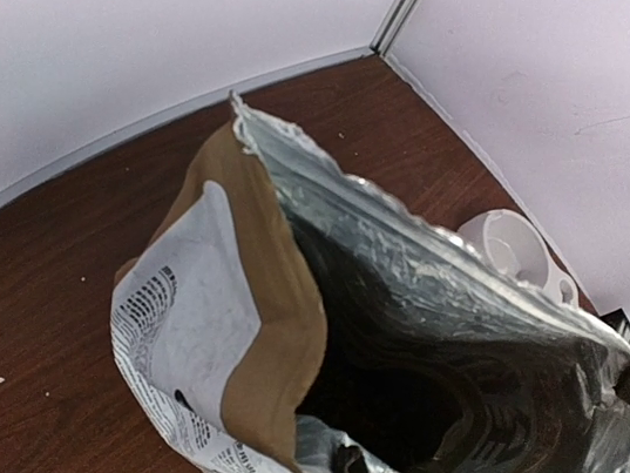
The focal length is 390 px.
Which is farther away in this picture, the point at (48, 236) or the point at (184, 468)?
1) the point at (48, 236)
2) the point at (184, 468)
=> 1
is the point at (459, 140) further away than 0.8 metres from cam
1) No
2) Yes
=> 1
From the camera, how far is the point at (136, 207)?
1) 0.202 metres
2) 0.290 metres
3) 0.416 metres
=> 3
